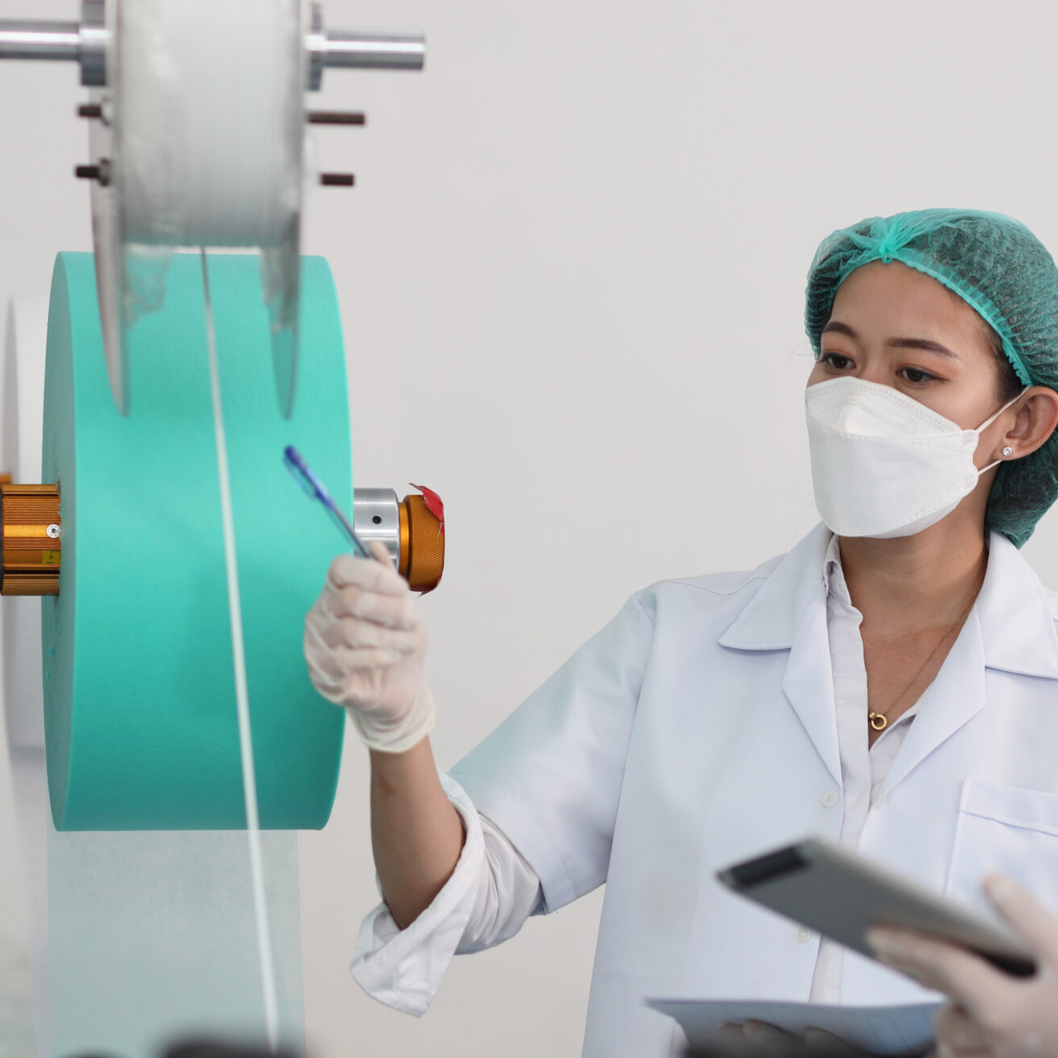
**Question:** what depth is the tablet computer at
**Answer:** Around 5.3 feet.

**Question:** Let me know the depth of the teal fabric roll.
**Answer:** Around 6.3 feet.

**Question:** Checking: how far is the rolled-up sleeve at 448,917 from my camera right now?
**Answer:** Around 7.2 feet.

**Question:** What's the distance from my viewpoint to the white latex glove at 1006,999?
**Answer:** Around 5.2 feet.

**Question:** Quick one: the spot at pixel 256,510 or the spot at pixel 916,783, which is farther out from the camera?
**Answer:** The spot at pixel 916,783.

